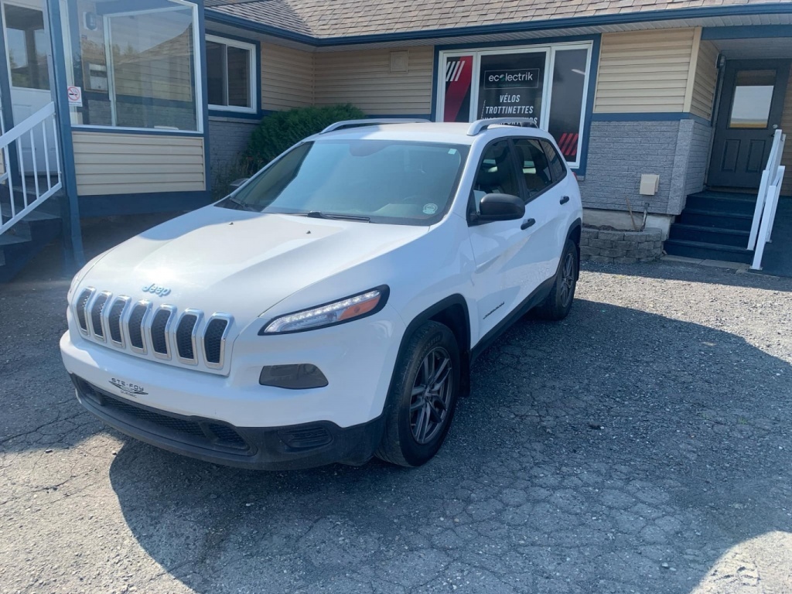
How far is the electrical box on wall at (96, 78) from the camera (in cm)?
765.6
